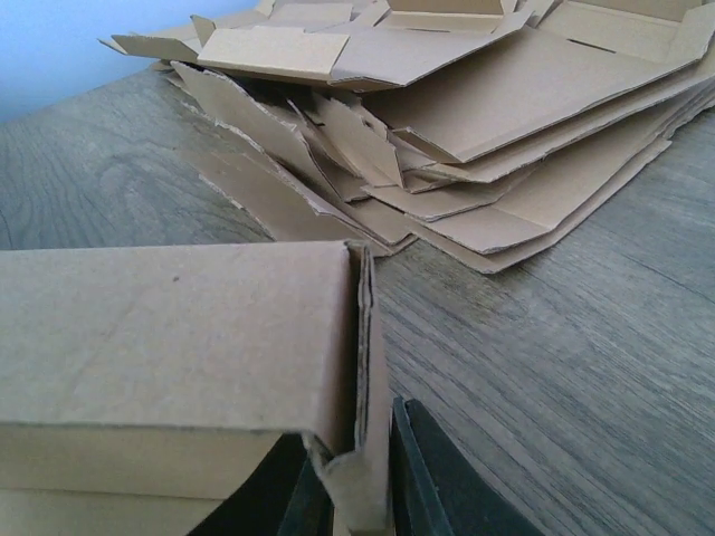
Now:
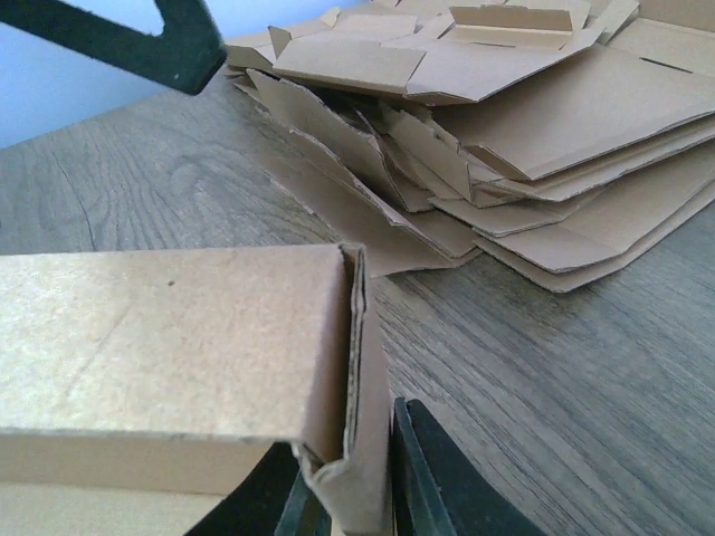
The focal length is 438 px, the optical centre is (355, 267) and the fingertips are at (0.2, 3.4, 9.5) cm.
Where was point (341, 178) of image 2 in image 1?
[269, 170]
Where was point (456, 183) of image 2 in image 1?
[388, 170]
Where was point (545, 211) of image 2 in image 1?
[477, 193]
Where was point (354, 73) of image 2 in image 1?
[278, 61]
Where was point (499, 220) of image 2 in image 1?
[432, 205]
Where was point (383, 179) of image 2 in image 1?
[310, 168]
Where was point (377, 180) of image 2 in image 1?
[303, 170]
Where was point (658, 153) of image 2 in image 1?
[582, 131]
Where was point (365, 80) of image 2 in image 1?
[290, 68]
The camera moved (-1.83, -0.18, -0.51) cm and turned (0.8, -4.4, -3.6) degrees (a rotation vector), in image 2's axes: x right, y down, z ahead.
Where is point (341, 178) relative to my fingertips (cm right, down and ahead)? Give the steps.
Same point in image 1: (269, 170)
Lens distortion: small
Corrected for the turn = (269, 170) rotated by (-0.8, 4.4, 3.6) degrees = (310, 173)
Parallax in x = 310 - 341 = -31 px
Pixels from centre = 310 - 355 = -45 px
Depth = (focal length × move right - pixels from centre × move ahead) / parallax = (438 × (-1.83) - (-45) × (-0.51)) / (-31) = (-801.54 - 22.95) / (-31) = -824.49 / (-31) = 26.6 cm
Right of the camera = (x - centre x) × depth / focal length = (341 - 355) × 26.6 / 438 = -0.9 cm
Down from the camera = (y - centre y) × depth / focal length = (178 - 267) × 26.6 / 438 = -5.4 cm
Offset = (right, down, depth) - fingertips = (-0.9, -5.4, 26.6) - (0.2, 3.4, 9.5) = (-1.1, -8.8, 17.1) cm
Between the fingers? no
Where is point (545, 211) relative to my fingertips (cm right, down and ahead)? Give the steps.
Same point in image 1: (477, 193)
Lens distortion: small
Corrected for the turn = (477, 193) rotated by (-0.8, 4.4, 3.6) degrees = (518, 207)
Parallax in x = 518 - 545 = -27 px
Pixels from centre = 518 - 355 = 163 px
Depth = (focal length × move right - pixels from centre × move ahead) / parallax = (438 × (-1.83) - 163 × (-0.51)) / (-27) = (-801.54 - (-83.13)) / (-27) = -718.41 / (-27) = 26.6 cm
Right of the camera ≈ 11.7 cm
Down from the camera ≈ -3.5 cm
Offset = (right, down, depth) - fingertips = (11.7, -3.5, 26.6) - (0.2, 3.4, 9.5) = (11.5, -6.9, 17.1) cm
Between the fingers? no
